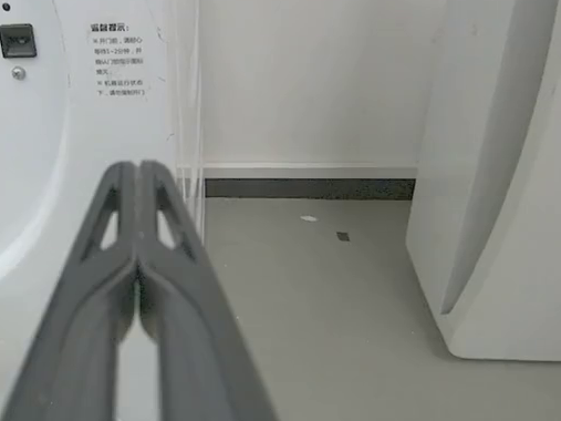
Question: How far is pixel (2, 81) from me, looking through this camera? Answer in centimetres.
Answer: ~32.1 centimetres

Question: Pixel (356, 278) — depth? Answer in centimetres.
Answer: ~86.0 centimetres

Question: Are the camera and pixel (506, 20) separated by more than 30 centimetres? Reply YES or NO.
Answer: YES

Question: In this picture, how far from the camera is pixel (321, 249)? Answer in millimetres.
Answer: ~909 millimetres

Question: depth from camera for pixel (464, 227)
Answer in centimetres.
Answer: ~66.7 centimetres

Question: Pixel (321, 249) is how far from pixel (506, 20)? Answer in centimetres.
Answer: ~46.1 centimetres

